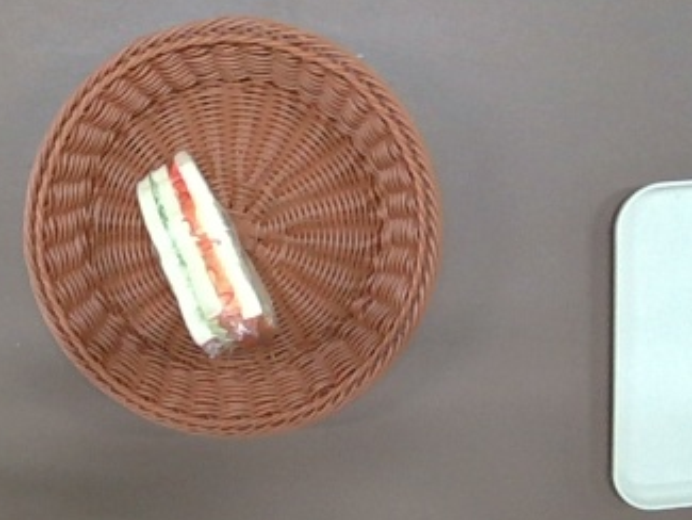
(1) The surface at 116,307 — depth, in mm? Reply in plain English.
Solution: Its depth is about 618 millimetres.
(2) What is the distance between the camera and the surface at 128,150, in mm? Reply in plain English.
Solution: The surface at 128,150 sits about 605 millimetres away.
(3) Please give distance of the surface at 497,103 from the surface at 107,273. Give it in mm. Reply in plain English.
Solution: My estimate is 319 millimetres.
